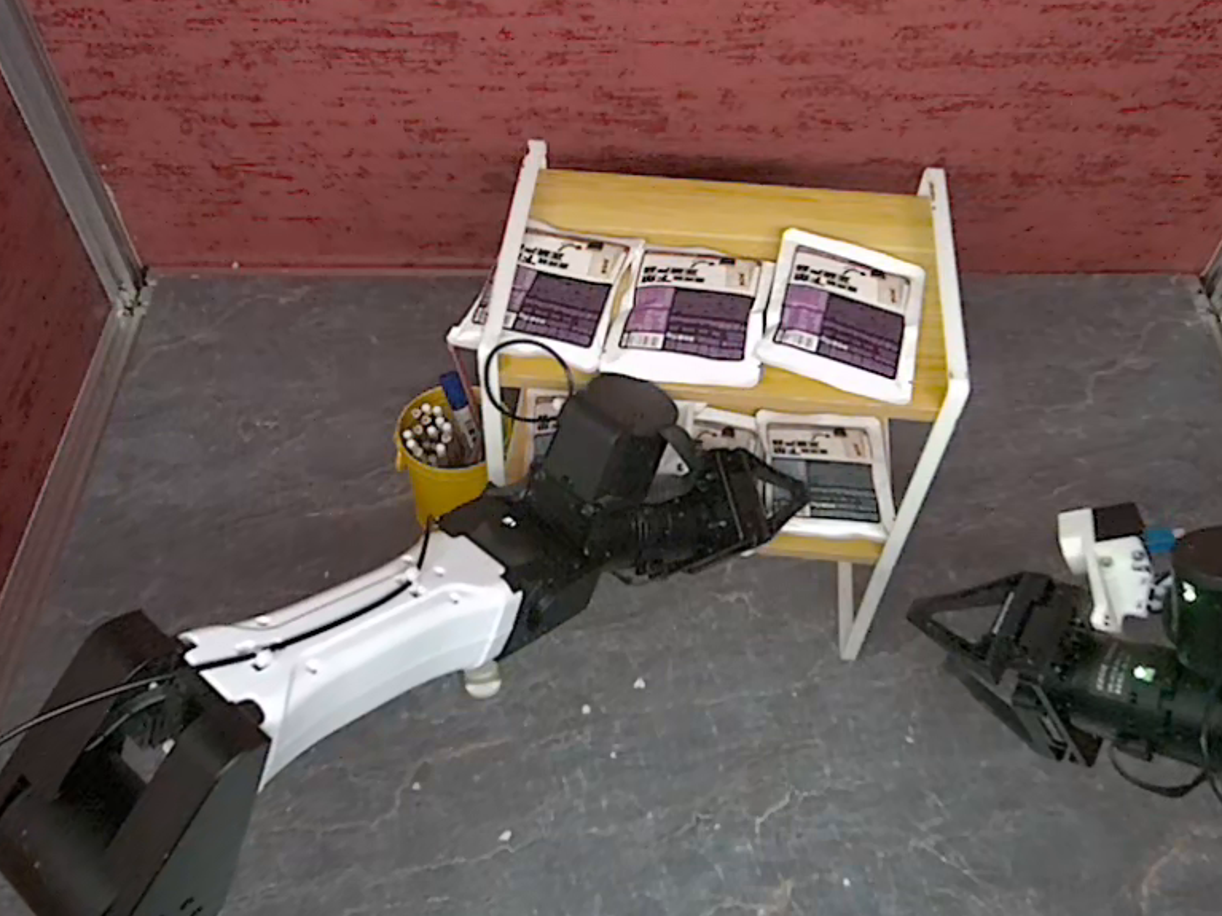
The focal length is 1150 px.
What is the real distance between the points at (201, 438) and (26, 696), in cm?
27.2
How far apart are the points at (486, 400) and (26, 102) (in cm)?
63.5
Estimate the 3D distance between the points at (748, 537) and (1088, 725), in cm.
22.2
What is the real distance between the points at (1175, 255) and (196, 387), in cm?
103.8
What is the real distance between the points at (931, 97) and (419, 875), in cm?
81.2
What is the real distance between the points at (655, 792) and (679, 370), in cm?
36.8
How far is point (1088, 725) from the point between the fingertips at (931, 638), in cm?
11.2
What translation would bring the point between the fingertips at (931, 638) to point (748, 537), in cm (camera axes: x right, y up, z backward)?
-11.4, 6.2, -1.0
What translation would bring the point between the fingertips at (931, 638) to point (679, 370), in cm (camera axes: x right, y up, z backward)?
-15.8, 16.8, 1.0
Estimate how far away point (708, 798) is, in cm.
88.3
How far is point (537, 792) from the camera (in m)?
0.889
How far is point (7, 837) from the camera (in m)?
0.472
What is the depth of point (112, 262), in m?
1.232
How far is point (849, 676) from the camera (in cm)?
94.8
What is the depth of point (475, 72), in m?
1.072
